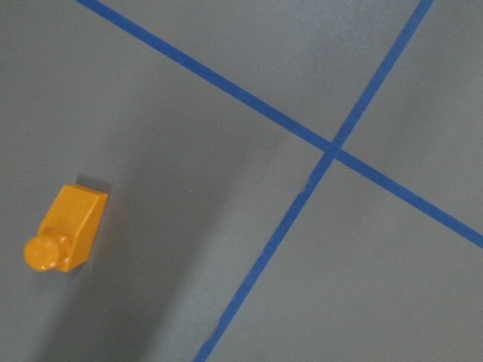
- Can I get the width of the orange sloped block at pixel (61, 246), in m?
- 0.045 m
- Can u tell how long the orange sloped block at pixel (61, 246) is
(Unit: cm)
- 7.1 cm
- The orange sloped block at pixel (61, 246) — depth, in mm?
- 267 mm
